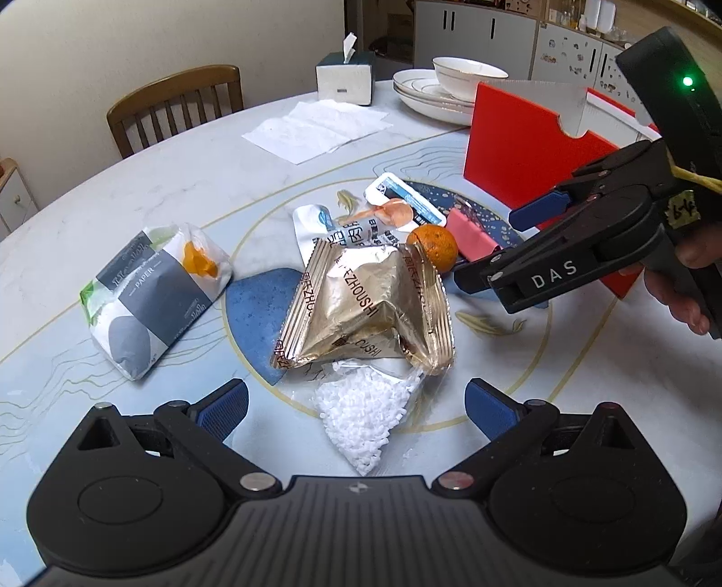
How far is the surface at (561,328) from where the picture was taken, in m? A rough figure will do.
About 0.21m
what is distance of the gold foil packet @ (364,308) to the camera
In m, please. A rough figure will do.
About 0.17m
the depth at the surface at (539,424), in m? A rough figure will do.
About 0.08m
